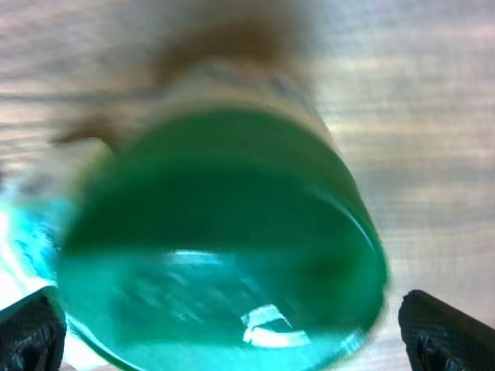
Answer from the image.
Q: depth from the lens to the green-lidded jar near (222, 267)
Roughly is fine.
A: 3in.
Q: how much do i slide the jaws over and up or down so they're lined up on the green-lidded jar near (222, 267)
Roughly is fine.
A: Left by 0in and up by 1in.
